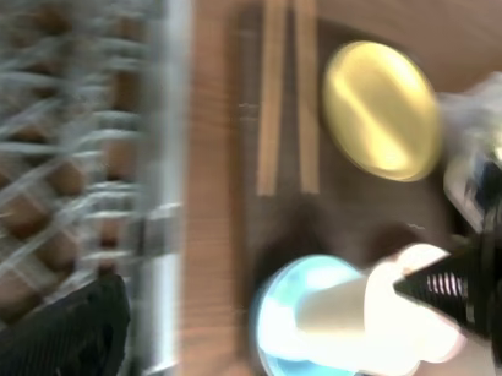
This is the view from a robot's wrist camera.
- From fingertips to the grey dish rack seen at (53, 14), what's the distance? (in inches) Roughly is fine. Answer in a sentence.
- The grey dish rack seen at (53, 14) is 14 inches away.
